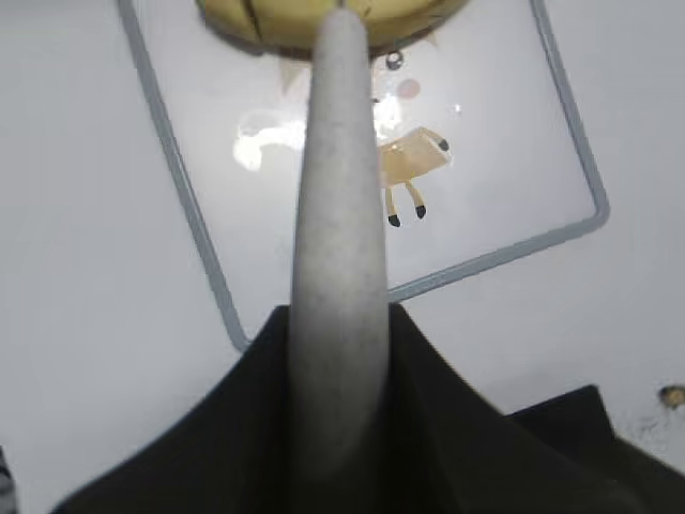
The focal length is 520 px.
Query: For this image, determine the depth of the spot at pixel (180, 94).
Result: The spot at pixel (180, 94) sits about 282 mm away.
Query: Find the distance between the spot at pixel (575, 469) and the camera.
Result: 63 mm from the camera.
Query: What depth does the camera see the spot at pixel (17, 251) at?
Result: Its depth is about 281 mm.
